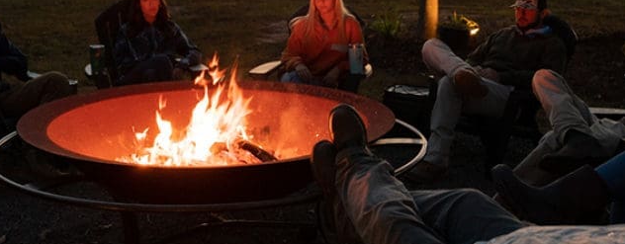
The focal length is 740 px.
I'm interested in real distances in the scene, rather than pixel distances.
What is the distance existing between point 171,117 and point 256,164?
4.59 ft

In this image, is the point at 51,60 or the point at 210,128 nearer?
the point at 210,128

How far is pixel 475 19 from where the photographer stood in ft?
39.4

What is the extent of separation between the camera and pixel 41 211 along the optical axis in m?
4.33

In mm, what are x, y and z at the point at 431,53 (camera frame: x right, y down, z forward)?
(806, -463, 4997)

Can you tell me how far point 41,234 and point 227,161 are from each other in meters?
1.26

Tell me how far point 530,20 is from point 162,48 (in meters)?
2.70

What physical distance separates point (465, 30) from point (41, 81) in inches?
169

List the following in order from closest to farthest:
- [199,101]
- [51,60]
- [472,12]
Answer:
[199,101] < [51,60] < [472,12]

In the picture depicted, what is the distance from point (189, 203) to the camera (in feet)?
9.40

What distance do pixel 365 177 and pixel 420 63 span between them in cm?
640

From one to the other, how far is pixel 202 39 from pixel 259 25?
1545 millimetres

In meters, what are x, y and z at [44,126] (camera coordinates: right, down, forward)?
(-1.21, 0.02, 3.31)

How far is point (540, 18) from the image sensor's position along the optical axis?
16.7 feet

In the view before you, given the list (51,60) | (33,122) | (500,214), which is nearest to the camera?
(500,214)

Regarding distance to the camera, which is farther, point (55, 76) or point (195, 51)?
point (195, 51)

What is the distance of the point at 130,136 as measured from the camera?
12.6 ft

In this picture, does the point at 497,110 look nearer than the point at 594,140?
No

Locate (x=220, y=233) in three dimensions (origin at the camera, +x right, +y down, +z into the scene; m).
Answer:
(-0.50, 0.61, 4.04)

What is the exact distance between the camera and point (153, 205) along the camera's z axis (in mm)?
2765

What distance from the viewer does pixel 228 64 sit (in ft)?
30.6

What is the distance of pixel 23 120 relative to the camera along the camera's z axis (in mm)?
3323

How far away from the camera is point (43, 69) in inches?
335
